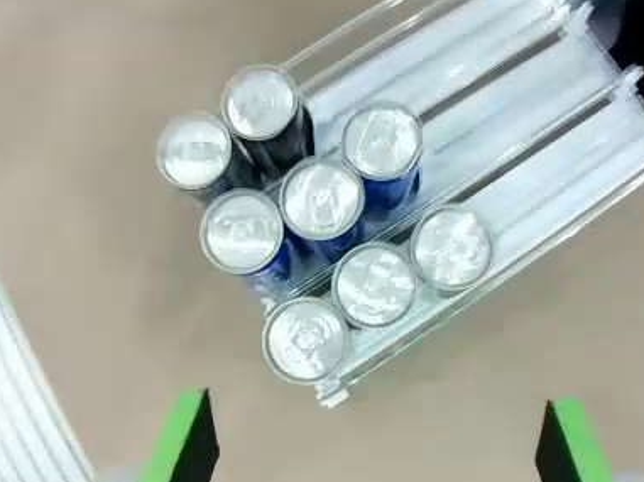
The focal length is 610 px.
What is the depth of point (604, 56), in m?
0.519
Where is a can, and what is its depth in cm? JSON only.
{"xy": [264, 112], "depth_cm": 39.3}
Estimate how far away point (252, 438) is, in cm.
48.4
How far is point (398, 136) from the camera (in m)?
0.375
